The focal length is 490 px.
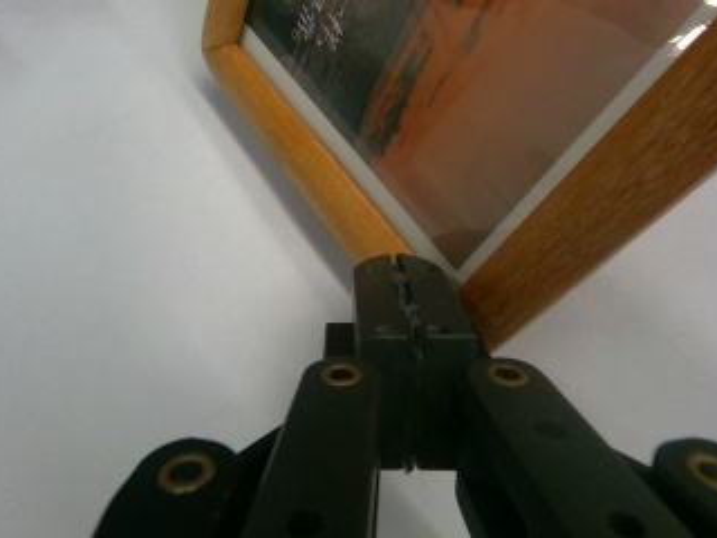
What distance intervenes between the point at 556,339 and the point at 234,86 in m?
0.109

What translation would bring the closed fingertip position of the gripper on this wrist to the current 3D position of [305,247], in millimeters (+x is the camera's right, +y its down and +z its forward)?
(-22, -12, 19)

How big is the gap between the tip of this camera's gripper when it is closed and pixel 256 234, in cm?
4.4

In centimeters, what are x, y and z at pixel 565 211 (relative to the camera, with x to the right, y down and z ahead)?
(3.4, -0.9, 8.1)

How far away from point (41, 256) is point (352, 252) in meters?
0.083

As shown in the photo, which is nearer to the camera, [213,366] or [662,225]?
[213,366]

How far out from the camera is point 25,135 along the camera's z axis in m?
0.141

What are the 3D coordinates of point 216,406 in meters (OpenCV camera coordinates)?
(-0.033, 0.032, 0.111)

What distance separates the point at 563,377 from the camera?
119 millimetres

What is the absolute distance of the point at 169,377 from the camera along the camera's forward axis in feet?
0.374

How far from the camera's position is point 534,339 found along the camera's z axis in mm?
123

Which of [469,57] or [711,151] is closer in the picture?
[711,151]

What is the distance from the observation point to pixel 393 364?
0.073 meters

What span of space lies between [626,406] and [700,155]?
0.073m

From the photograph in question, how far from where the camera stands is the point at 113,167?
0.456 feet

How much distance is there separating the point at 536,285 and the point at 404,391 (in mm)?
33

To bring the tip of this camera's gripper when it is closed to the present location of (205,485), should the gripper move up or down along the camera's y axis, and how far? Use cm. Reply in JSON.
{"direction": "down", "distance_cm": 1.8}

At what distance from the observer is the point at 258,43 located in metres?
0.132

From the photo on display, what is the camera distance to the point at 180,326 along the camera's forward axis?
120 millimetres

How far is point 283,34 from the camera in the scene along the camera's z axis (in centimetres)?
12.5

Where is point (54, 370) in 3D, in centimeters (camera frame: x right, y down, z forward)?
(-7.1, 2.4, 11.3)

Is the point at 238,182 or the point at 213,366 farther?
the point at 238,182

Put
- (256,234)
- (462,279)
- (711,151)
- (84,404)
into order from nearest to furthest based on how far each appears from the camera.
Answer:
(711,151)
(462,279)
(84,404)
(256,234)

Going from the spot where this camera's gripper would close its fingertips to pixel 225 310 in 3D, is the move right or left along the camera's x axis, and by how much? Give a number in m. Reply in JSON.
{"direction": "left", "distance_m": 0.041}

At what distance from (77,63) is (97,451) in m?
0.122

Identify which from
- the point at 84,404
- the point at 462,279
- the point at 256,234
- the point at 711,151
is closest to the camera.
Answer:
the point at 711,151

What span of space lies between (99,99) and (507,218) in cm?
13.0
